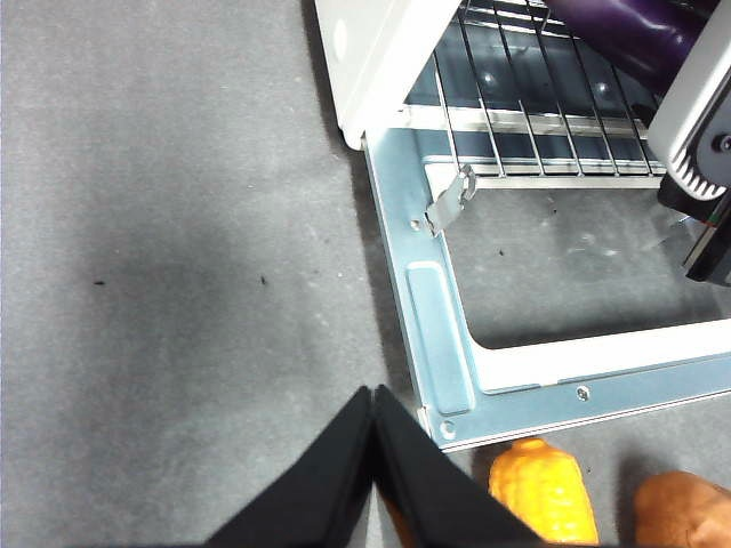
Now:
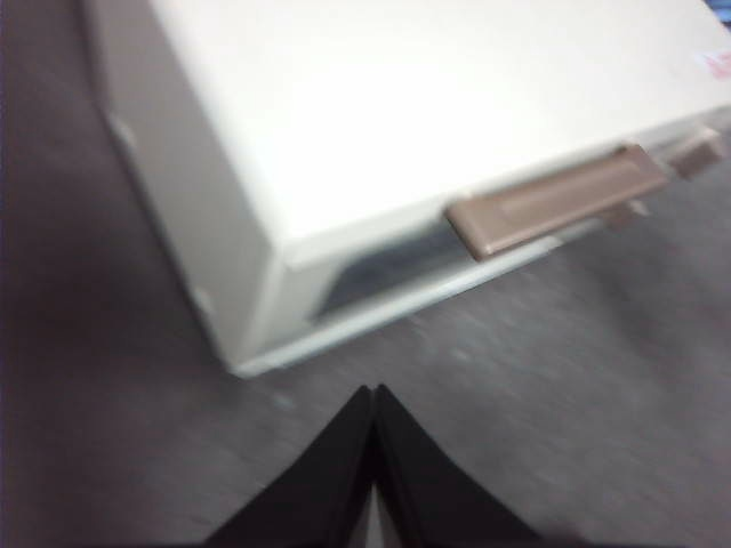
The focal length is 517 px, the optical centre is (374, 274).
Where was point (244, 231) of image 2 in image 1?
out of view
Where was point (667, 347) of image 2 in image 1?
out of view
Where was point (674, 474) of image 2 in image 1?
out of view
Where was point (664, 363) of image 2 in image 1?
out of view
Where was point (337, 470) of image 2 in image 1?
on the gripper
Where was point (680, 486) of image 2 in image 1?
out of view
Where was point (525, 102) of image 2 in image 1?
out of view
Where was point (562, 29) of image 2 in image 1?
out of view
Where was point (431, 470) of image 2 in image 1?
on the gripper
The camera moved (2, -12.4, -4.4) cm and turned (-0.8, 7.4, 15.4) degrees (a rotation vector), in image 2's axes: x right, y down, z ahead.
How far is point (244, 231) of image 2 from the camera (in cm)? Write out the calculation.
Match in image 1: out of view, so can't triangulate
Depth by eye ≈ 18.8 cm
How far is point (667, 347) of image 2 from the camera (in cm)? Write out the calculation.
Match in image 1: out of view, so can't triangulate
Depth by eye ≈ 48.8 cm
